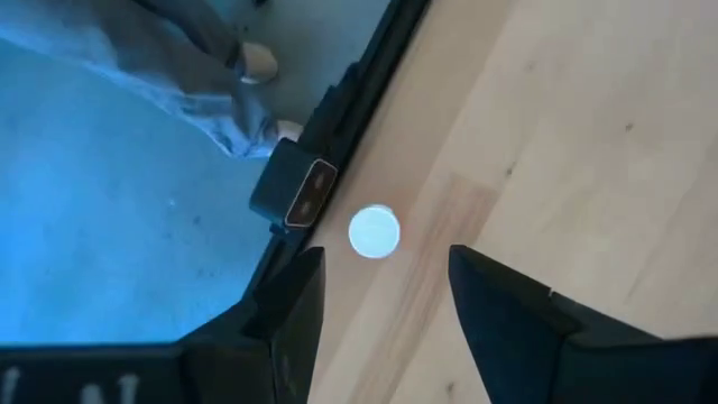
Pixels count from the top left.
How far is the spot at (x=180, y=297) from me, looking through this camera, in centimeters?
Roughly 74 centimeters from the viewpoint.
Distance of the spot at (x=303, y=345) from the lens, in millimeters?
Roughly 77 millimeters.
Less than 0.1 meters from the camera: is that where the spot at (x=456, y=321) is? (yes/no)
no
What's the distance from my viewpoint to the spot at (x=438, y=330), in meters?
It's about 0.24 meters away.
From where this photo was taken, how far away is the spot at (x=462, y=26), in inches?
Depth: 10 inches.
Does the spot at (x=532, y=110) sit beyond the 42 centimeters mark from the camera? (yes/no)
no
